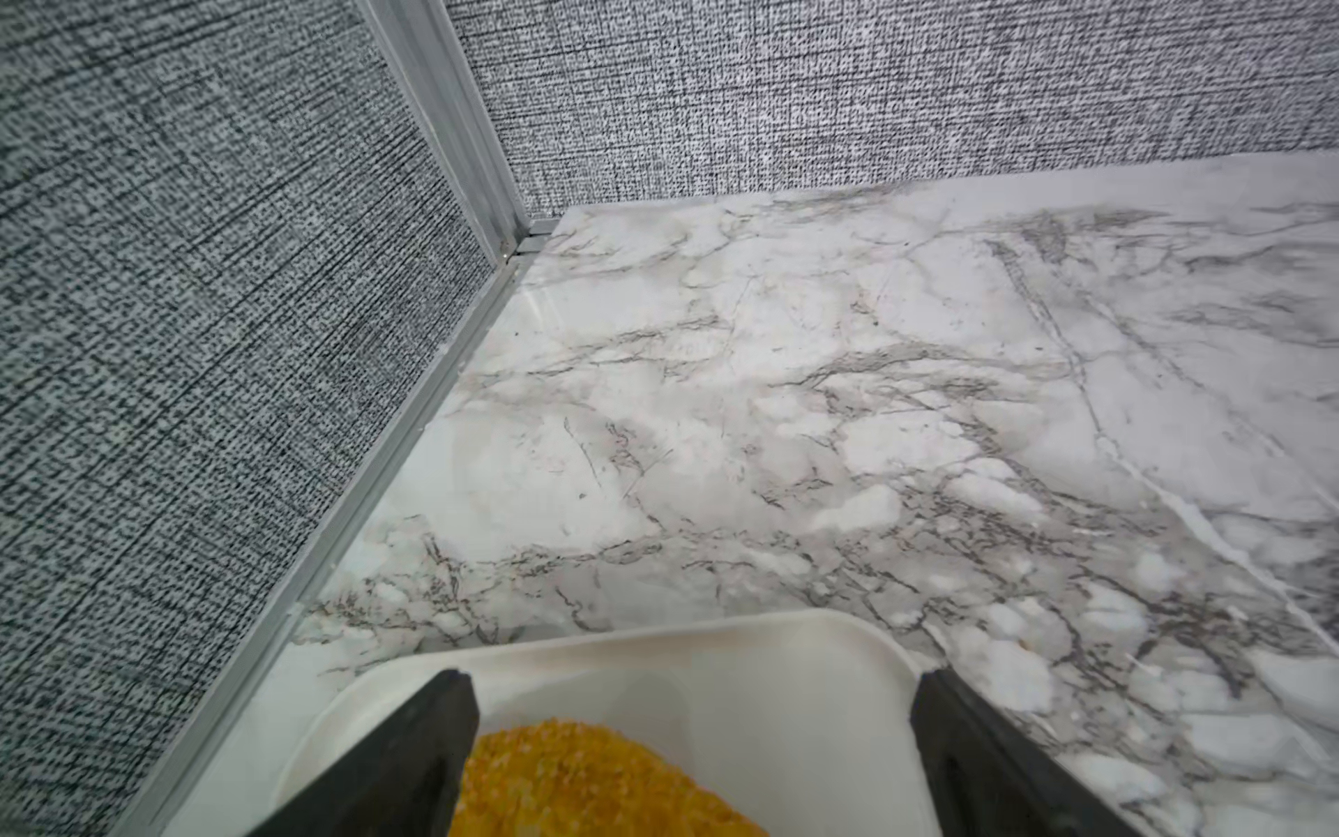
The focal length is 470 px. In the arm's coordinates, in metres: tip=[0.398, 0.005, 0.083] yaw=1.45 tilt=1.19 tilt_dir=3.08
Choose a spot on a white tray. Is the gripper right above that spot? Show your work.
White tray: at (769, 702)
Where the gripper would land: (715, 753)
Gap right in the image ≈ 0.020 m
Gap up in the image ≈ 0.013 m
Image right, in the arm's axes = (cos(yaw), sin(yaw)) = (cos(1.45), sin(1.45)) = (0.121, 0.993)
Image up, in the arm's axes = (-sin(yaw), cos(yaw)) = (-0.993, 0.121)
Move = gap right × image right + gap up × image up = 0.020 × (0.121, 0.993) + 0.013 × (-0.993, 0.121) = (-0.010, 0.021) m
New position = tip + move = (0.398, 0.005) + (-0.010, 0.021) = (0.388, 0.026) m
Distance to move = √((-0.010)² + 0.021²) = 0.023 m
Lined up (within 0.02 m)? 0.023 ≥ 0.02, so no
